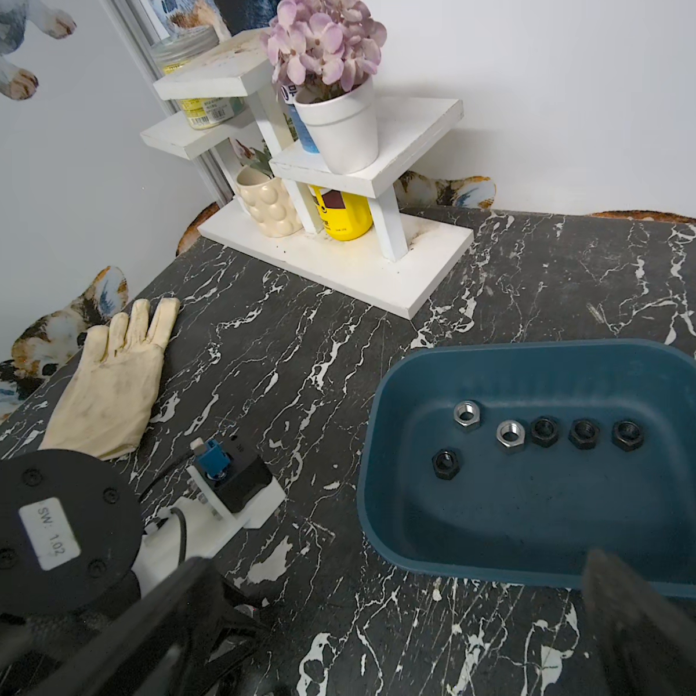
For the fingertips to be even with the silver nut near column 510, row 431, the arm must advance 21.5 centimetres.
The small dark hex nut near column 583, row 428 lies ahead of the gripper tips, along the gripper axis, by 20.3 centimetres.
I need to move sideways to line up with the silver nut near column 510, row 431, and the move is 9.1 centimetres right.
The small dark hex nut near column 583, row 428 lies to the gripper's right.
